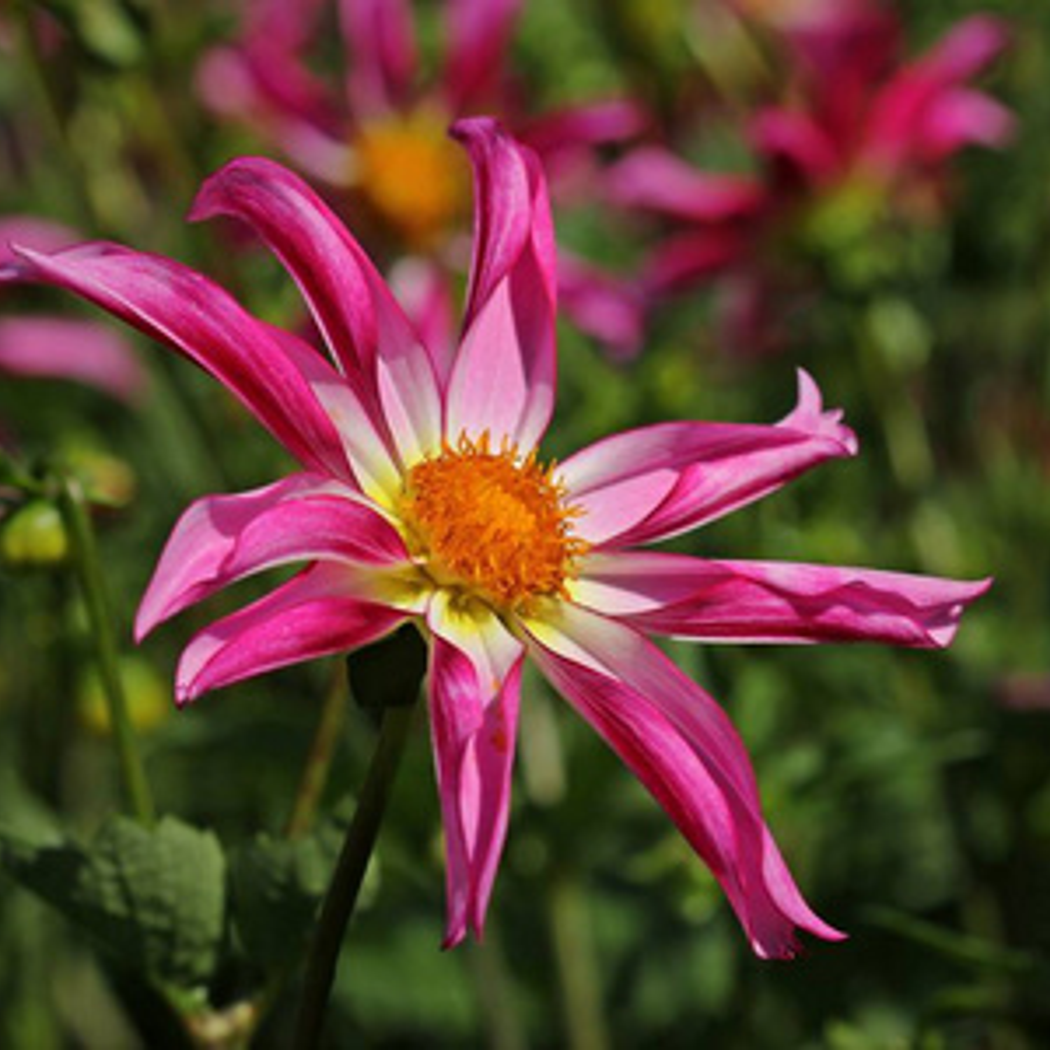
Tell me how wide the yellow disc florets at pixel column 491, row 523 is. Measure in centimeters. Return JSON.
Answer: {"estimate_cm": 2.2}
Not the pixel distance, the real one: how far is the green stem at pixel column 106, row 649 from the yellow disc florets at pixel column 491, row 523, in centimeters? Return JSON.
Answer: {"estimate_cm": 4.5}
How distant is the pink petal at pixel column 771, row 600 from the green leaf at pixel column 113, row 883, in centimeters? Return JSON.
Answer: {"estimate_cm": 7.8}
